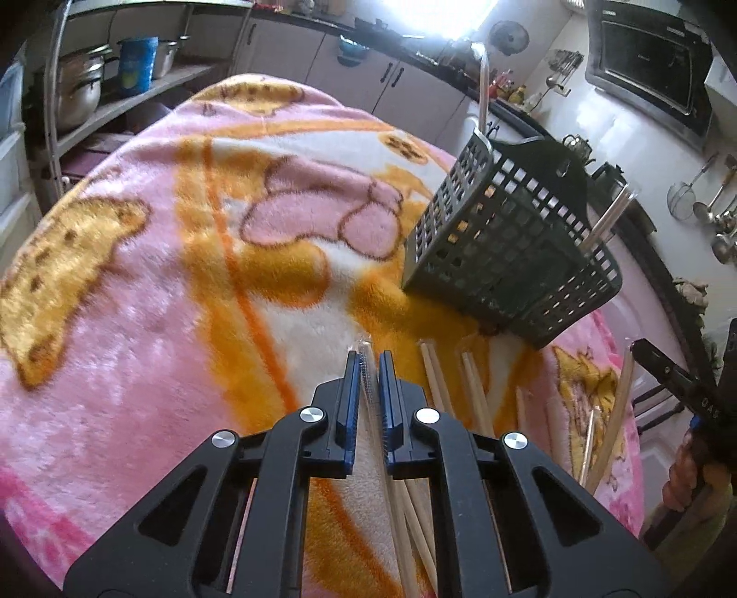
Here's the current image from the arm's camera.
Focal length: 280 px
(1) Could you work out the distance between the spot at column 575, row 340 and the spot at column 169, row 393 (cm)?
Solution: 42.9 centimetres
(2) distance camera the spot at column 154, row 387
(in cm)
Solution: 10.4 centimetres
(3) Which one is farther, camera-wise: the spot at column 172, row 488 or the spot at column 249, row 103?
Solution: the spot at column 249, row 103
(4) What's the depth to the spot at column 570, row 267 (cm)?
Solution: 17.9 centimetres
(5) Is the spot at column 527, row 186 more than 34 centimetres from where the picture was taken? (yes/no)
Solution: no
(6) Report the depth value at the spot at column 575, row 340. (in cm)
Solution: 30.8 centimetres
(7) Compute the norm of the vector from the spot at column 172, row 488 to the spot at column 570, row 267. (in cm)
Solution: 25.4 centimetres
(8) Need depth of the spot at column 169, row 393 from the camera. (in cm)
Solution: 10.6 centimetres
